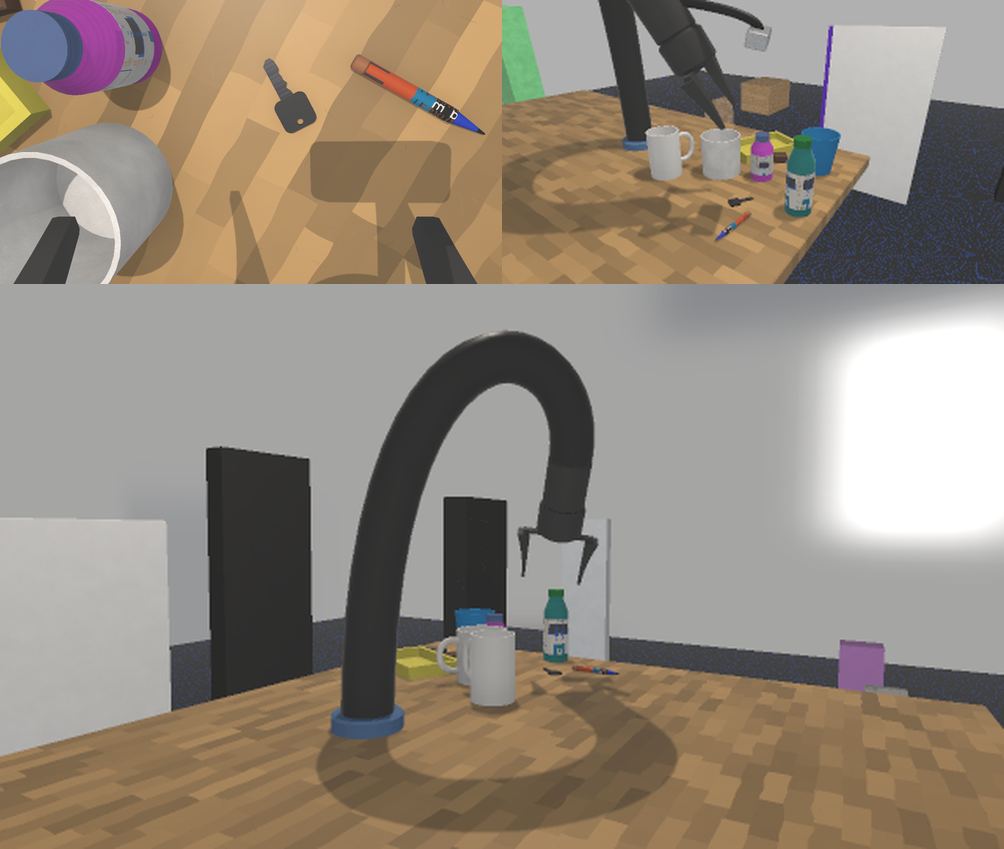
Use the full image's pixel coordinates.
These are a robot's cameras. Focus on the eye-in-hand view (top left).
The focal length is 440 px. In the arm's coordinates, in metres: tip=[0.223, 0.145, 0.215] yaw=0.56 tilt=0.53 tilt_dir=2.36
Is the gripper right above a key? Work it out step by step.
Key: at (289, 102)
Spot straight below the gripper: (281, 122)
Offset right in the picture ≈ 0.005 m
Offset up in the picture ≈ 0.013 m
Picture right, in the arm's axes = (cos(yaw), sin(yaw)) = (cos(0.56), sin(0.56)) = (0.847, 0.531)
Picture up, in the arm's axes = (-sin(yaw), cos(yaw)) = (-0.531, 0.847)
Move = offset right · picture right + offset up · picture up = 0.005 · (0.847, 0.531) + 0.013 · (-0.531, 0.847) = (-0.003, 0.014) m
Target = tip + move = (0.223, 0.145) + (-0.003, 0.014) = (0.220, 0.159) m
Distance to move = √((-0.003)² + 0.014²) = 0.014 m
Lined up (within 0.02 m)? 0.014 < 0.02, so yes
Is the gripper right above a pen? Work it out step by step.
Pen: at (411, 93)
Spot straight below the gripper: (281, 122)
Offset right in the picture ≈ 0.075 m
Offset up in the picture ≈ 0.020 m
Picture right, in the arm's axes = (cos(yaw), sin(yaw)) = (cos(0.56), sin(0.56)) = (0.847, 0.531)
Picture up, in the arm's axes = (-sin(yaw), cos(yaw)) = (-0.531, 0.847)
Move = offset right · picture right + offset up · picture up = 0.075 · (0.847, 0.531) + 0.020 · (-0.531, 0.847) = (0.053, 0.057) m
Target = tip + move = (0.223, 0.145) + (0.053, 0.057) = (0.276, 0.202) m
Distance to move = √(0.053² + 0.057²) = 0.078 m
Lined up (within 0.02 m)? 0.078 ≥ 0.02, so no
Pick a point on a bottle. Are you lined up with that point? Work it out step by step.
Bottle: at (81, 46)
Spot straight below the gripper: (281, 122)
Offset right in the picture ≈ -0.084 m
Offset up in the picture ≈ 0.047 m
Picture right, in the arm's axes = (cos(yaw), sin(yaw)) = (cos(0.56), sin(0.56)) = (0.847, 0.531)
Picture up, in the arm's axes = (-sin(yaw), cos(yaw)) = (-0.531, 0.847)
Move = offset right · picture right + offset up · picture up = -0.084 · (0.847, 0.531) + 0.047 · (-0.531, 0.847) = (-0.096, -0.005) m
Target = tip + move = (0.223, 0.145) + (-0.096, -0.005) = (0.127, 0.140) m
Distance to move = √((-0.096)² + (-0.005)²) = 0.096 m
Lined up (within 0.02 m)? 0.096 ≥ 0.02, so no
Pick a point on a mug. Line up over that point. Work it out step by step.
Mug: at (63, 192)
Spot straight below the gripper: (281, 122)
Offset right in the picture ≈ -0.149 m
Offset up in the picture ≈ -0.051 m
Picture right, in the arm's axes = (cos(yaw), sin(yaw)) = (cos(0.56), sin(0.56)) = (0.847, 0.531)
Picture up, in the arm's axes = (-sin(yaw), cos(yaw)) = (-0.531, 0.847)
Move = offset right · picture right + offset up · picture up = -0.149 · (0.847, 0.531) + (-0.051) · (-0.531, 0.847) = (-0.099, -0.122) m
Target = tip + move = (0.223, 0.145) + (-0.099, -0.122) = (0.124, 0.023) m
Distance to move = √((-0.099)² + (-0.122)²) = 0.157 m
Lined up to begin with (within 0.02 m)? 0.157 ≥ 0.02, so no
